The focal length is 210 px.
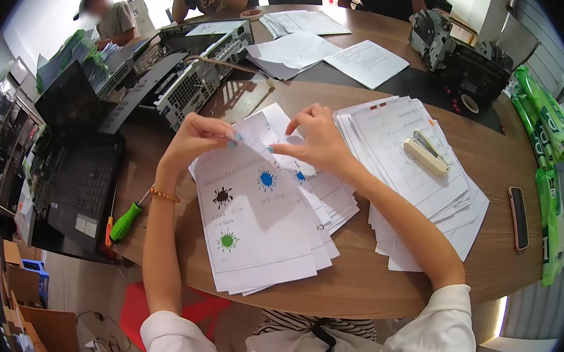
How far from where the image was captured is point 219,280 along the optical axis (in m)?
0.261

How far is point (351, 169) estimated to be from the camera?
0.249m

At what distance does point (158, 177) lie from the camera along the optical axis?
248 millimetres

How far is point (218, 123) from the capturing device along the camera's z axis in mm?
252

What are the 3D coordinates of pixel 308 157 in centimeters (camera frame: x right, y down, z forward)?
(3.4, -2.4, 26.5)

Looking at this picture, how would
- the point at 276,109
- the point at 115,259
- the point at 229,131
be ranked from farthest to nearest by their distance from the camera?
the point at 115,259 → the point at 276,109 → the point at 229,131

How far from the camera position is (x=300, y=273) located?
24.2 cm

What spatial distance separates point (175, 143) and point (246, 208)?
0.134m

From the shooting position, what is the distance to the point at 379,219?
0.277 m

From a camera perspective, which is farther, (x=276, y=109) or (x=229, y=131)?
(x=276, y=109)

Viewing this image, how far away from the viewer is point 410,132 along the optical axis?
1.033 feet

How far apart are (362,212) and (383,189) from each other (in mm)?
60

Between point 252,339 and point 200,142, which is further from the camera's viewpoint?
point 252,339

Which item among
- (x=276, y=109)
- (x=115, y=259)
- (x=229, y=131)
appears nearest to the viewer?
(x=229, y=131)

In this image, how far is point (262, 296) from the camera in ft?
0.830

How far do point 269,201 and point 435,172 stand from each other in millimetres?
275

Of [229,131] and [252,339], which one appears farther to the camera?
[252,339]

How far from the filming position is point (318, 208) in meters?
0.281

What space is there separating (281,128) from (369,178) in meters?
0.169

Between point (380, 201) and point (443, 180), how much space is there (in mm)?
157

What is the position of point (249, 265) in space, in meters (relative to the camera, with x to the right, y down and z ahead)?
(-0.043, 0.119, 0.256)

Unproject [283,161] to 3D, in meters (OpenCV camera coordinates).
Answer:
(0.003, -0.023, 0.320)

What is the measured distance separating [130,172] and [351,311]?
0.489m
